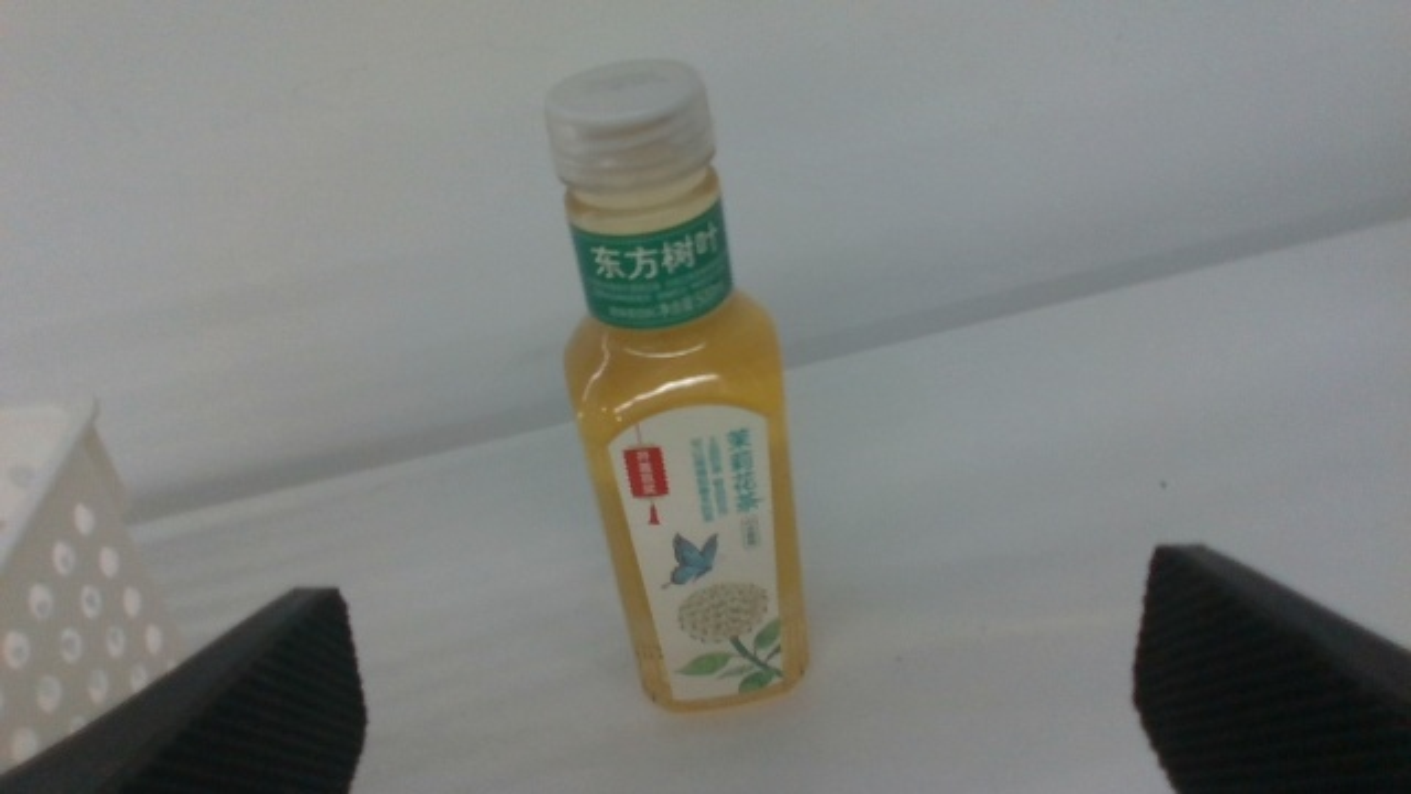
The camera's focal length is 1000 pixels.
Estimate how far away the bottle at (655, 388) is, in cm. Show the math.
Physical span ≈ 5.8 cm
Edge pixels: (575, 409), (780, 357)
Span in pixels = √((780 − 575)² + (409 − 357)²) = 211 px
Distance from the camera = focal length × physical span ÷ span in pixels = 1000 × 5.8 ÷ 211 = 27.5 cm
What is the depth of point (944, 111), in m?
0.476
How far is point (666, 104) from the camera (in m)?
0.233
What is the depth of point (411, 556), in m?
0.426
